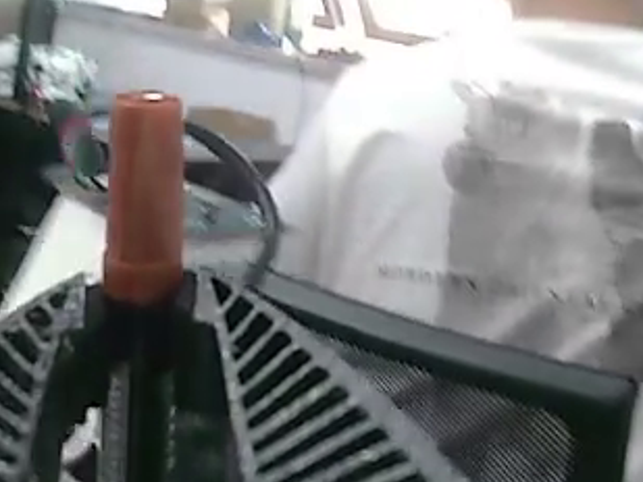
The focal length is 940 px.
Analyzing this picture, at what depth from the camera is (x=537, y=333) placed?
724 mm

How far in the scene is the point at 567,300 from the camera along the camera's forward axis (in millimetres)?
716

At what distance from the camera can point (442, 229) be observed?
74.7 centimetres

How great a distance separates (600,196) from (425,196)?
0.413 feet

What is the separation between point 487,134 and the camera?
0.732 metres

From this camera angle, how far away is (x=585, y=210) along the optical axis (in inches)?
27.86

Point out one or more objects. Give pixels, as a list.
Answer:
- red cap [144, 179]

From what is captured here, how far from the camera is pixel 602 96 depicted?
71.6 centimetres

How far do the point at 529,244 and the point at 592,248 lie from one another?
4.3 centimetres

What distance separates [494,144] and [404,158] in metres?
0.071

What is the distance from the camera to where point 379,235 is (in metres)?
0.774

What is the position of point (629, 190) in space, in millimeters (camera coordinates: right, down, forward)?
(216, -37, 699)

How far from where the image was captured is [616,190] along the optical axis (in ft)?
2.300

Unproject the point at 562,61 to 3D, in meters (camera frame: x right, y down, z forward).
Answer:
(0.184, -0.139, 0.744)
